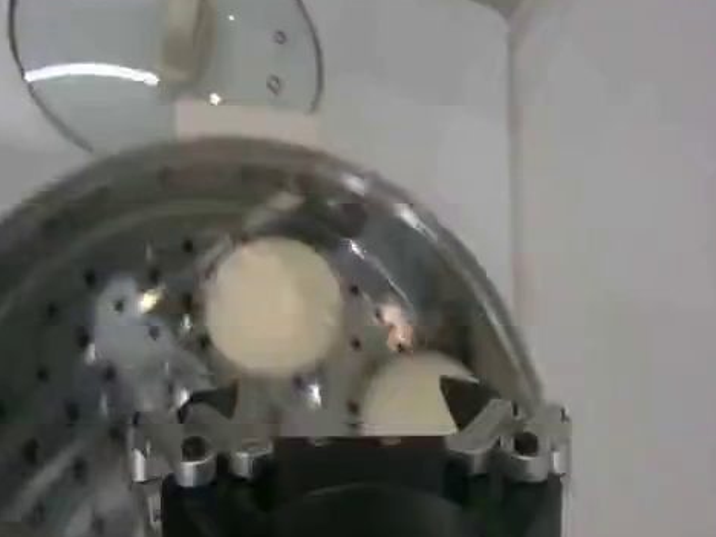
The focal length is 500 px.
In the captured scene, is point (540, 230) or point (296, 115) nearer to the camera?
point (296, 115)

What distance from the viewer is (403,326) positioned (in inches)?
12.40

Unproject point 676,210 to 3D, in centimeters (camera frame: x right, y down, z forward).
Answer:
(25.6, -4.7, 42.0)

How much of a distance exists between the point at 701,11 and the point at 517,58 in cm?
23.2

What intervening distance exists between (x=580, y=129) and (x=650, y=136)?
0.084 m

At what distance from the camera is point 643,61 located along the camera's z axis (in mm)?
477

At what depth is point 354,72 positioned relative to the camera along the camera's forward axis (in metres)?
0.546

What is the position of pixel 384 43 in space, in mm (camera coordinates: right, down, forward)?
(29, -257, 574)

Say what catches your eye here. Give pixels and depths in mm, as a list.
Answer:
- back baozi (413, 393): 269 mm

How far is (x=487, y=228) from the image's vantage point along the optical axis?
56.2cm

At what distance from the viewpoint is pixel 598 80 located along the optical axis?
520 mm

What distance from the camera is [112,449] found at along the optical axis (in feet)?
0.780

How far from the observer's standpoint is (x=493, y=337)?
0.897 ft

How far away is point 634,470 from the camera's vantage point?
0.402m

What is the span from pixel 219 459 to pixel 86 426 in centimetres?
15.4

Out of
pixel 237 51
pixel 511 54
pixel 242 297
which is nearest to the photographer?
pixel 242 297

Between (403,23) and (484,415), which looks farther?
(403,23)

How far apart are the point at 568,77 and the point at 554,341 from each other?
0.288 m
